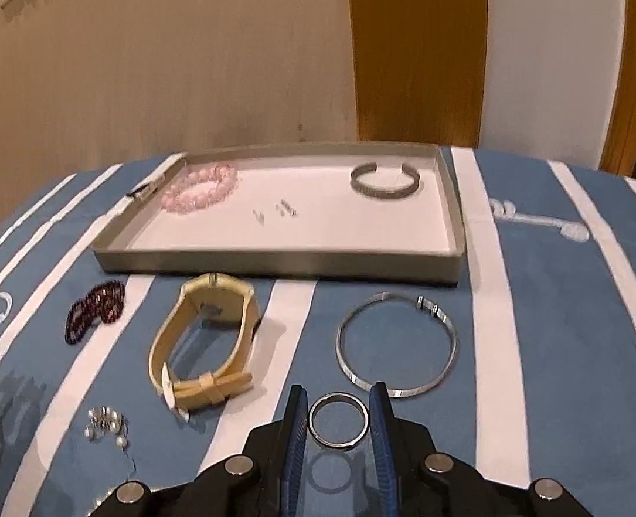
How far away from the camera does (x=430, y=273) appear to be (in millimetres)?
227

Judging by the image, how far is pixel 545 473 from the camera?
0.414 feet

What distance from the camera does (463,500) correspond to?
0.185ft

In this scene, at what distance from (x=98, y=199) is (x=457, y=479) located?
521 millimetres

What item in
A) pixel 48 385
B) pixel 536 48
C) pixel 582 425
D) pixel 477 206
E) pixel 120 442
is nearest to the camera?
pixel 582 425

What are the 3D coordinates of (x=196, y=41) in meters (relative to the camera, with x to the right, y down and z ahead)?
(-0.177, -0.319, 0.436)

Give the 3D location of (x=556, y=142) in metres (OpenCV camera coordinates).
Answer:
(0.328, -0.176, 0.410)

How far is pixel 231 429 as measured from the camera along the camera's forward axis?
0.169 metres

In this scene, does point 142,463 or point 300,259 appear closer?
point 142,463

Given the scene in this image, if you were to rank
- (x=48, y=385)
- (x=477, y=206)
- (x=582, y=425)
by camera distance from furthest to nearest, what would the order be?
1. (x=477, y=206)
2. (x=48, y=385)
3. (x=582, y=425)

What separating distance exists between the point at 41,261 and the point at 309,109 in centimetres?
39.9

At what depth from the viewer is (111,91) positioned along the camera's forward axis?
501mm

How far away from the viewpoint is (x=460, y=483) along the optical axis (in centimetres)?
6.2

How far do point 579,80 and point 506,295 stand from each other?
1.196 ft

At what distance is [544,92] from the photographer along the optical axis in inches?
14.67

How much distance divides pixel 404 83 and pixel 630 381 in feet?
1.324

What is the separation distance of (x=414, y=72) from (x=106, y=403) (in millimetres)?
461

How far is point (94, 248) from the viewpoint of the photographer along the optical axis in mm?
275

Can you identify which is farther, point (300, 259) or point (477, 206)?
point (477, 206)

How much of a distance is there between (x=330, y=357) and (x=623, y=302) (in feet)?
0.747

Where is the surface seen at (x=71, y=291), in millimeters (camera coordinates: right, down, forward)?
(-229, 22, 280)

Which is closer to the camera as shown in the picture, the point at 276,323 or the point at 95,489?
the point at 95,489

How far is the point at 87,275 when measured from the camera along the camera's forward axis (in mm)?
294
